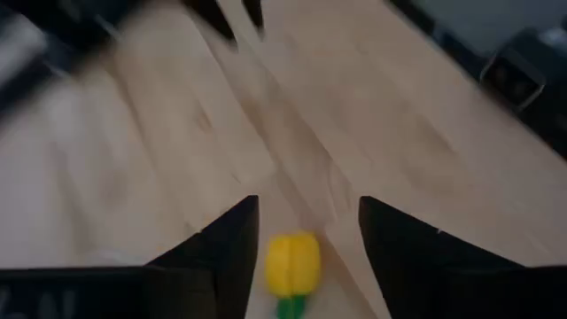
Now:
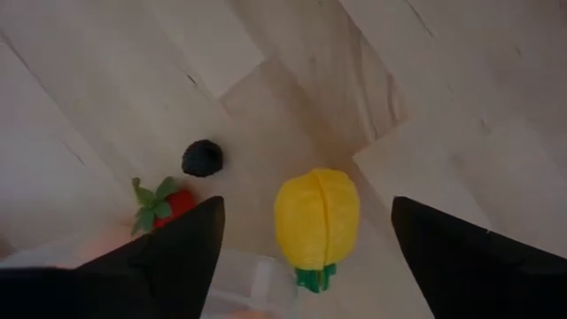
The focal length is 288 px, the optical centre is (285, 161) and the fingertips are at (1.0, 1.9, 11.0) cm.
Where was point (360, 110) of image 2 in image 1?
[329, 199]
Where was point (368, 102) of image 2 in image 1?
[334, 195]
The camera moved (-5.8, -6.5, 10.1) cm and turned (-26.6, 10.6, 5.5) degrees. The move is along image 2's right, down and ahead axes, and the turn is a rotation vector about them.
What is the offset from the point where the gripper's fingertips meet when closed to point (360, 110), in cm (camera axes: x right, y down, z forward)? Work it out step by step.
In image 1: (329, 199)
Lens distortion: small
Corrected for the turn = (329, 199) rotated by (26.6, -10.6, -5.5) degrees = (272, 59)
Shift in x = 272 - 360 = -88 px
Pixels from centre = 272 - 285 = -13 px
Depth = (focal length × move right - pixels from centre × move ahead) / shift = (288 × (-5.8) - (-13) × 10.1) / (-88) = (-1670.4 - (-131.3)) / (-88) = -1539.1 / (-88) = 17.5 cm
Right of the camera = (x - centre x) × depth / focal length = (360 - 285) × 17.5 / 288 = 4.6 cm
Down from the camera = (y - centre y) × depth / focal length = (110 - 161) × 17.5 / 288 = -3.1 cm
Offset = (right, down, depth) - fingertips = (4.6, -3.1, 17.5) - (1.0, 1.9, 11.0) = (3.6, -5.0, 6.5) cm
Would closing now pinch that exact spot? no
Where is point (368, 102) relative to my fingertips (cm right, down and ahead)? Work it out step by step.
In image 1: (334, 195)
Lens distortion: small
Corrected for the turn = (334, 195) rotated by (26.6, -10.6, -5.5) degrees = (277, 55)
Shift in x = 277 - 368 = -91 px
Pixels from centre = 277 - 285 = -8 px
Depth = (focal length × move right - pixels from centre × move ahead) / shift = (288 × (-5.8) - (-8) × 10.1) / (-91) = (-1670.4 - (-80.8)) / (-91) = -1589.6 / (-91) = 17.5 cm
Right of the camera = (x - centre x) × depth / focal length = (368 - 285) × 17.5 / 288 = 5.0 cm
Down from the camera = (y - centre y) × depth / focal length = (102 - 161) × 17.5 / 288 = -3.6 cm
Offset = (right, down, depth) - fingertips = (5.0, -3.6, 17.5) - (1.0, 1.9, 11.0) = (4.0, -5.5, 6.5) cm
Would closing now pinch that exact spot? no
